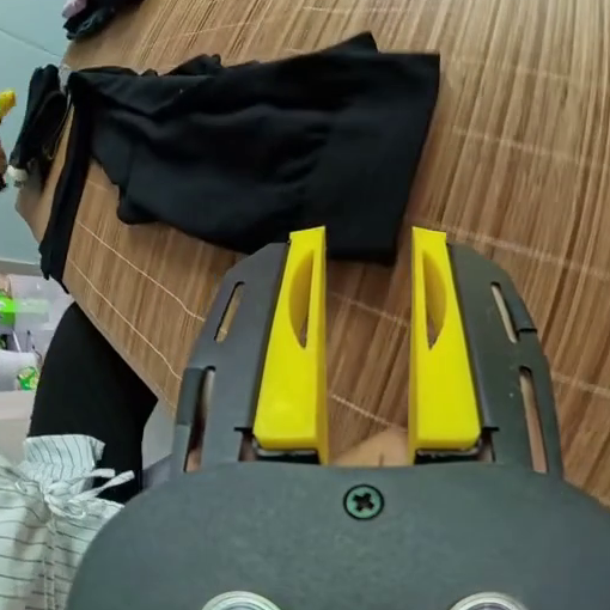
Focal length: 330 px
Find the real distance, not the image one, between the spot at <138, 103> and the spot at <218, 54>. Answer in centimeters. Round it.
Around 13 centimeters, point to point.

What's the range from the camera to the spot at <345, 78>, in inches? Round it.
I'd say 9 inches.

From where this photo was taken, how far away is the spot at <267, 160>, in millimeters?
Around 271 millimeters.

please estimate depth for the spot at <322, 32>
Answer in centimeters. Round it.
It's 27 centimeters away.

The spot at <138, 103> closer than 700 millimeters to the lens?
Yep.

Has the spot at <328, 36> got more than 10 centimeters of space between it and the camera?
Yep.

